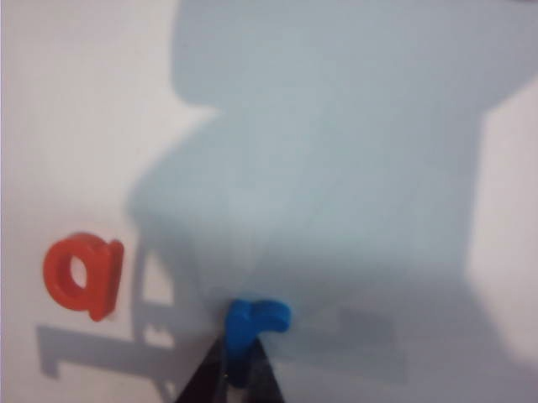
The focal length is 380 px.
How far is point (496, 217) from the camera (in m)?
0.084
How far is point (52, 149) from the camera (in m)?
0.106
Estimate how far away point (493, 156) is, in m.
0.081
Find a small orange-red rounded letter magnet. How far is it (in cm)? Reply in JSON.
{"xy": [102, 258], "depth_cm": 10.6}
